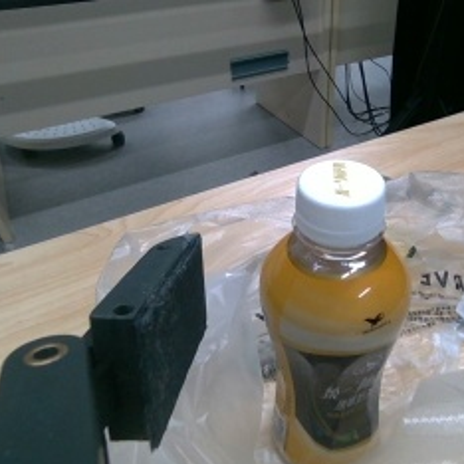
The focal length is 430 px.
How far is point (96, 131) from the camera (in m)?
1.660
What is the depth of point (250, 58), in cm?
138.9
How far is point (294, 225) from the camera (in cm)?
15.1
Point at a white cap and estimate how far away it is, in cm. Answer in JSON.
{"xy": [338, 217], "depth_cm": 13.4}
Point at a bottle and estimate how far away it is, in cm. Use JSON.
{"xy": [336, 282], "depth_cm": 14.7}
